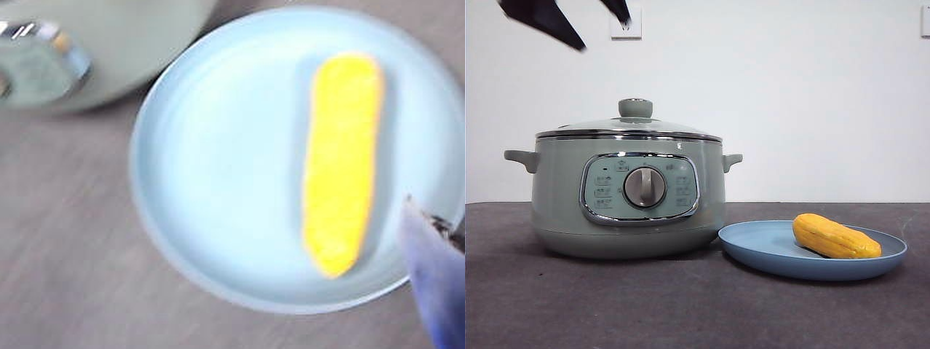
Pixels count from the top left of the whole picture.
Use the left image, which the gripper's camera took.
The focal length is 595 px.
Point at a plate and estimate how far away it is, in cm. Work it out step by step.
Pixel: (217, 153)
Edge pixels: (188, 277), (415, 40)
Apparent size = √((415 − 188)² + (277 − 40)²) = 328 px
Real size ≈ 19.9 cm
Distance = focal length × real size ÷ apparent size = 595 × 19.9 ÷ 328 = 36.1 cm
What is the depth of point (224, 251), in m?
0.350
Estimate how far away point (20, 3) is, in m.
0.316
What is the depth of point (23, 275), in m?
0.375
